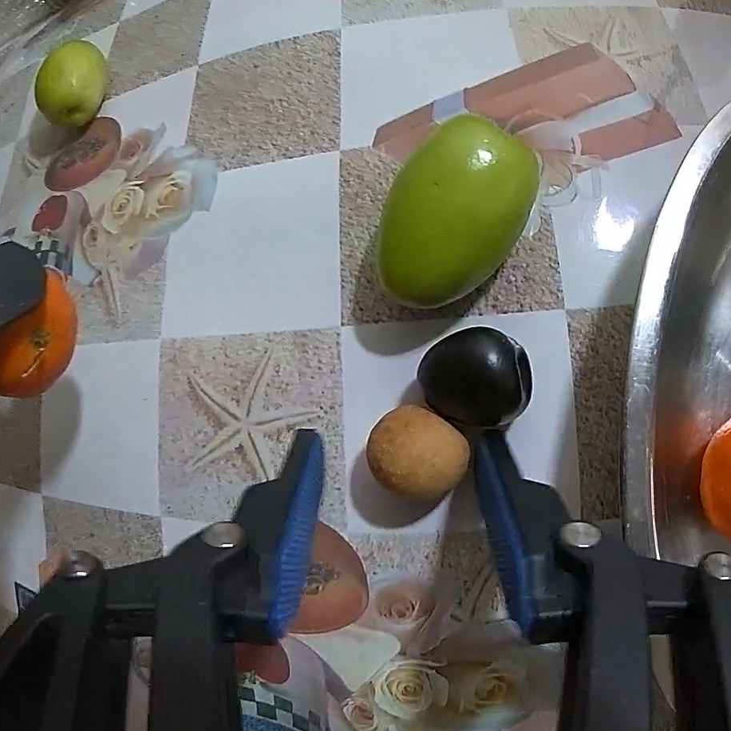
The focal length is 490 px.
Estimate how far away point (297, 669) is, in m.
0.123
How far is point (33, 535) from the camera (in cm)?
15.2
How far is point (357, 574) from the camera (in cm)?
13.0
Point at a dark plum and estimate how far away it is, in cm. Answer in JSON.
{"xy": [474, 375], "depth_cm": 11.4}
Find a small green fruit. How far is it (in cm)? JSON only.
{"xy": [70, 81], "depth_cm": 16.7}
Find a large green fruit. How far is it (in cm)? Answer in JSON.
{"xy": [456, 219], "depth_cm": 11.5}
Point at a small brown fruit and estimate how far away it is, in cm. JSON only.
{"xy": [418, 448], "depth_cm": 11.3}
